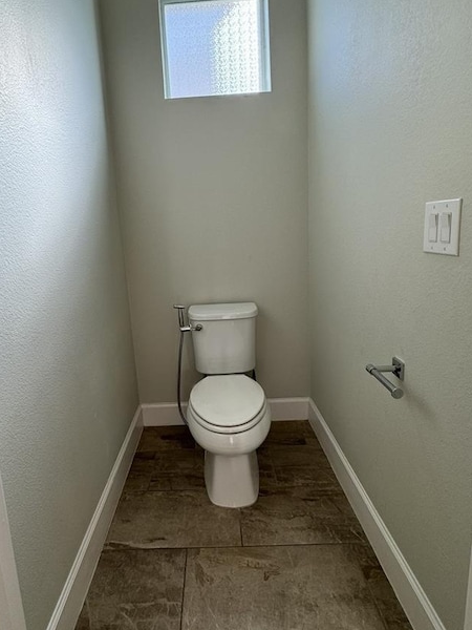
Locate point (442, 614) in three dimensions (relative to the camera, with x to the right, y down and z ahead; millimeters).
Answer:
(518, 759, 1082)

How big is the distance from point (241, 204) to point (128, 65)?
887 mm

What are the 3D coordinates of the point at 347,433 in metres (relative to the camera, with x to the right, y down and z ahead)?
(0.46, 0.48, 1.68)

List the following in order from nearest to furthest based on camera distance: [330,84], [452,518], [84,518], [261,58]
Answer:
[452,518] → [84,518] → [330,84] → [261,58]

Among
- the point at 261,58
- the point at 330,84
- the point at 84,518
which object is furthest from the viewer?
the point at 261,58

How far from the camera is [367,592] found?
1318 mm

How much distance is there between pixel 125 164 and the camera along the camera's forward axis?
6.15 ft

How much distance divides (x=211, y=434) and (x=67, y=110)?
1326mm

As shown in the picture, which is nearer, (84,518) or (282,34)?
(84,518)

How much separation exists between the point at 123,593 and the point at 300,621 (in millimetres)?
569

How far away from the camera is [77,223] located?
1342 mm

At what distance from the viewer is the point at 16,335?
898mm

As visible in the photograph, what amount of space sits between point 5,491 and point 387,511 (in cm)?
116

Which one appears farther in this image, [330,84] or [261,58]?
[261,58]

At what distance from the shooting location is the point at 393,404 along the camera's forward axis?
124cm

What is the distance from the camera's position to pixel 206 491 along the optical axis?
1.75 meters

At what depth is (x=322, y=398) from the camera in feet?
6.66

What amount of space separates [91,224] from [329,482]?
154 cm

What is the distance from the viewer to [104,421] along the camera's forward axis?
5.10ft

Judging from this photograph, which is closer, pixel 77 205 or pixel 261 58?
pixel 77 205

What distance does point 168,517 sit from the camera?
1.61m

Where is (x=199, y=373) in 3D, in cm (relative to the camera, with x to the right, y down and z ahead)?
(-21, 31, 208)

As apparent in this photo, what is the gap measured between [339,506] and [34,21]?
204 centimetres
